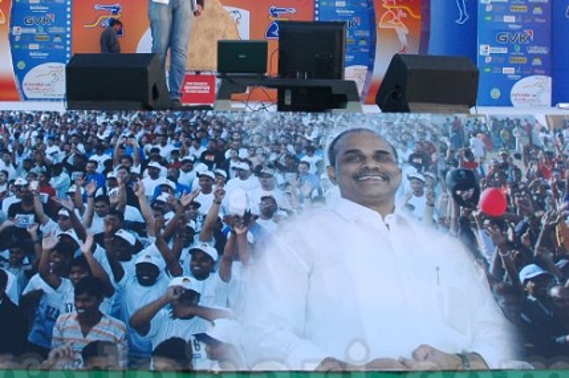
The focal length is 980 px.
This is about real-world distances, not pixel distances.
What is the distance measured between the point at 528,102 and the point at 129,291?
13.1m

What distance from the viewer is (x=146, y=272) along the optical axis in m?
3.51

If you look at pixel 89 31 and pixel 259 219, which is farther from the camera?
pixel 89 31

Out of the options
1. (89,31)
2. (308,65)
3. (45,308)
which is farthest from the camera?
(89,31)

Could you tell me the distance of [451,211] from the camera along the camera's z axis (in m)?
3.77

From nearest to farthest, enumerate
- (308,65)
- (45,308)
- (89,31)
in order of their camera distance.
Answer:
(45,308), (308,65), (89,31)

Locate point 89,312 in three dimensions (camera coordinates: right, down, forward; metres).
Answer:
(-0.69, 0.44, 3.45)

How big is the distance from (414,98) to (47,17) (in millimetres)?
11364

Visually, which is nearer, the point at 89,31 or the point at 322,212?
the point at 322,212

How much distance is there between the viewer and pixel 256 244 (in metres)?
3.59

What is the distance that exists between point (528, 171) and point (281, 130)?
0.97m

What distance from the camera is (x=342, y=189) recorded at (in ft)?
12.2

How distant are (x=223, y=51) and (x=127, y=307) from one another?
16.6 feet

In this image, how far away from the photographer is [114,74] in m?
4.28

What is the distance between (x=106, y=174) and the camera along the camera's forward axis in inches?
145

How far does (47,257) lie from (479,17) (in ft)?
42.2

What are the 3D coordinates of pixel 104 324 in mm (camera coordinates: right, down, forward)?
(-637, 475, 3440)

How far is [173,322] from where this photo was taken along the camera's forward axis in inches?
136

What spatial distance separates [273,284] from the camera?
3540mm

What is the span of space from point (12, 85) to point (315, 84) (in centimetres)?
985

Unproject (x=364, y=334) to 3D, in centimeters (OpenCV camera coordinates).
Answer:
(28, 51, 352)

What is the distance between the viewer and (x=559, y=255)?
3736mm

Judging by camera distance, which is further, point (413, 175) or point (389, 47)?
point (389, 47)
